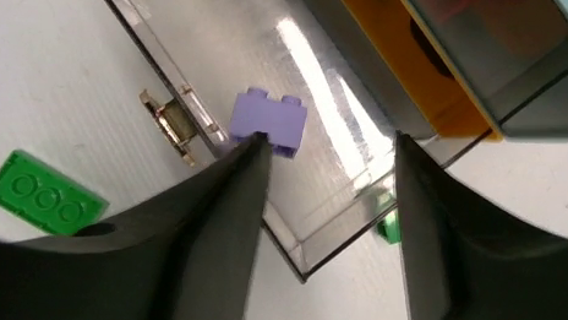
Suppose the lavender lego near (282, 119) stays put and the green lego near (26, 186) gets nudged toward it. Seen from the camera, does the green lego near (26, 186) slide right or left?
right
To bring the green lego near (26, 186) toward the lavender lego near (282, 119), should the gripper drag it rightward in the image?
yes
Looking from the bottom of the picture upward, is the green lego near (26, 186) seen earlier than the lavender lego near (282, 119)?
yes
